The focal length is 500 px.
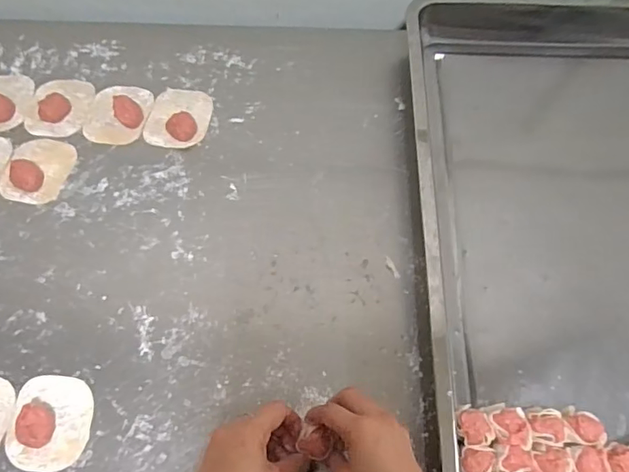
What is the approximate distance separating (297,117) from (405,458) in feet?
1.287

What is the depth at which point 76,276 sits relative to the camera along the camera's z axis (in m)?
0.510

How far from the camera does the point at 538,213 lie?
1.960 feet

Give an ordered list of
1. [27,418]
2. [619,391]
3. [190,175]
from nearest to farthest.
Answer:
[27,418]
[619,391]
[190,175]

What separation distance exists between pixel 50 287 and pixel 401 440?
0.373 metres

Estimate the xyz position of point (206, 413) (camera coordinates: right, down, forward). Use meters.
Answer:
(-0.102, 0.166, 0.463)

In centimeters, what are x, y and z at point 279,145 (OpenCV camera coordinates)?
(-4.1, -10.5, 58.7)

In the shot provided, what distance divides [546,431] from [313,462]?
202mm

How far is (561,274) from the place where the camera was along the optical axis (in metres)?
0.548

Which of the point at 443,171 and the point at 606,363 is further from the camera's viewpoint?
the point at 443,171

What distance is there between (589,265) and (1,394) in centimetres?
61.4

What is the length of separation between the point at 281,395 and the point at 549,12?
0.590 m

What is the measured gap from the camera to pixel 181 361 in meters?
0.482

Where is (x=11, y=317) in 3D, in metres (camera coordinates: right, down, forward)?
(-0.306, 0.082, 0.490)

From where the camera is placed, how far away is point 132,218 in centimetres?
54.0

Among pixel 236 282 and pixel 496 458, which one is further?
pixel 236 282

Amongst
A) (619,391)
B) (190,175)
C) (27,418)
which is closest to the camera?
(27,418)

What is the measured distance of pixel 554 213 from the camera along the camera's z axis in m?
0.601

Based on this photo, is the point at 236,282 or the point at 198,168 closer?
the point at 236,282

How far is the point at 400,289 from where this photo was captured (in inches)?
20.61

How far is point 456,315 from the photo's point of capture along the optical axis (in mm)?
516

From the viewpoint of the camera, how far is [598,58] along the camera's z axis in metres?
0.715

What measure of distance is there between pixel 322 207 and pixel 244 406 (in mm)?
225
